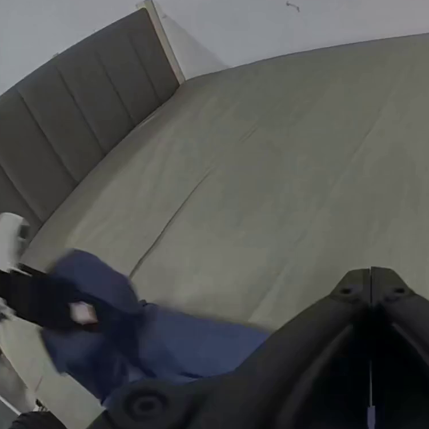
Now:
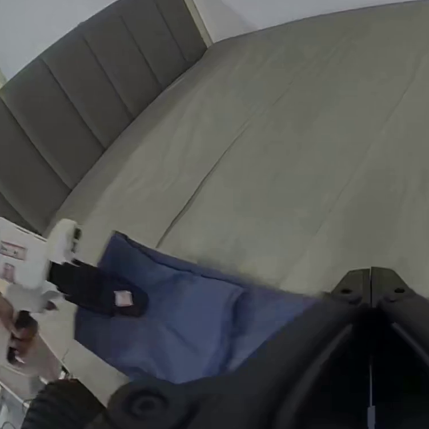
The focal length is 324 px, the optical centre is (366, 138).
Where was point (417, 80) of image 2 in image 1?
[382, 118]
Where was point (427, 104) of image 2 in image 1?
[391, 142]
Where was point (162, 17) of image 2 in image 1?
[135, 53]
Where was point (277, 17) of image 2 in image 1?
[249, 55]
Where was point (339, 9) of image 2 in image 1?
[309, 48]
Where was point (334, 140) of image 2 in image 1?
[299, 179]
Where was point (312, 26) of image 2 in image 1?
[282, 64]
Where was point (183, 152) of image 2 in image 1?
[153, 189]
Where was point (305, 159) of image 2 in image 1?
[271, 197]
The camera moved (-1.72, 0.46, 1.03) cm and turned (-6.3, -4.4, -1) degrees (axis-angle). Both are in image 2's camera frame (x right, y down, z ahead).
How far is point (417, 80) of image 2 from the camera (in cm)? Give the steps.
In image 1: (382, 118)
Lens distortion: small
Without the rotation = (382, 118) rotated by (6.3, 4.4, 1) degrees = (408, 82)
Parallax in x = 408 - 417 = -9 px, too small to triangulate
Estimated depth ≈ 59.9 cm
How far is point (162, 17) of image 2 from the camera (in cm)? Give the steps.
In image 1: (135, 53)
Lens distortion: too large to triangulate
Estimated depth ≈ 97.6 cm
